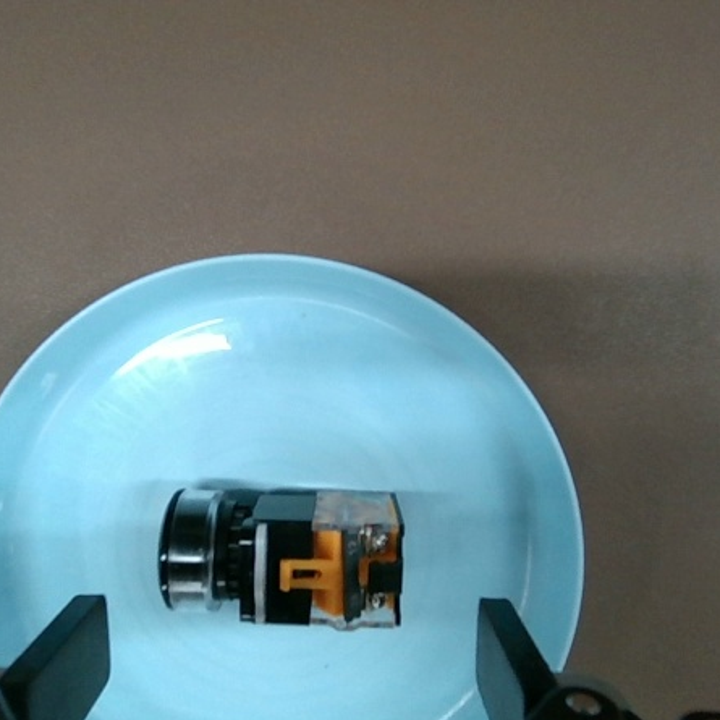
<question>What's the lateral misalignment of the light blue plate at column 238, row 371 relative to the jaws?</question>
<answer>Left: 1.7cm</answer>
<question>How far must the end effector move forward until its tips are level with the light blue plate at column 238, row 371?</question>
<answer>2.7cm</answer>
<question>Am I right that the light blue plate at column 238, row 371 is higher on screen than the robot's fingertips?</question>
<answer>Yes</answer>
